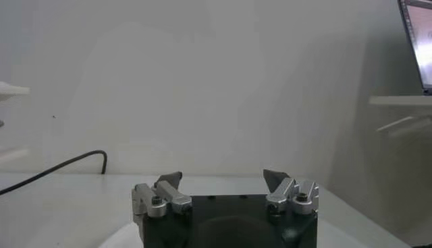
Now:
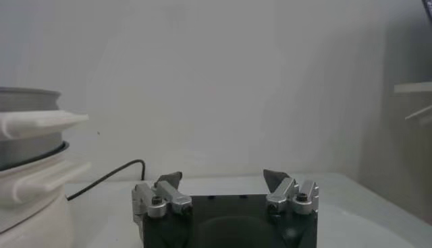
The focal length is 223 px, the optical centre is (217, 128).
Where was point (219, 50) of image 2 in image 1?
[200, 39]
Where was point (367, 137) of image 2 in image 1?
[340, 145]
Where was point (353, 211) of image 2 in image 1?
[325, 220]
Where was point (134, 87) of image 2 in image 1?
[100, 68]
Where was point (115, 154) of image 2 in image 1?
[71, 142]
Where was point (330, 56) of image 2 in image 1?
[313, 59]
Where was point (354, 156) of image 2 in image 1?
[325, 162]
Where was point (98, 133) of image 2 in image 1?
[52, 116]
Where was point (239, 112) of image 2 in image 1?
[215, 108]
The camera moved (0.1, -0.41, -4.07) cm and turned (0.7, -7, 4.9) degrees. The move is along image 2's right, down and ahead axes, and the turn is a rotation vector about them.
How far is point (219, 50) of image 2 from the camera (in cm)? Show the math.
Same point in image 1: (200, 39)
Lens distortion: small
With the camera's turn undone = (200, 39) rotated by (-0.7, 7, -4.9) degrees = (220, 43)
Disparity in y = 43 - 50 = -7 px, too small to triangulate
Depth: about 55.5 cm
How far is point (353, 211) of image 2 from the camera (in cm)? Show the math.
Same point in image 1: (325, 220)
Lens distortion: small
With the camera's turn undone = (325, 220) rotated by (-0.7, 7, -4.9) degrees = (370, 219)
Disparity in x = 370 - 353 = 17 px
Pixels from centre = 370 - 217 = 153 px
Depth = (focal length * move right - pixels from centre * move ahead) / disparity = (223 * 0.1 - 153 * (-4.07)) / 17 = (22.3 - (-622.71)) / 17 = 645.01 / 17 = 37.9 cm
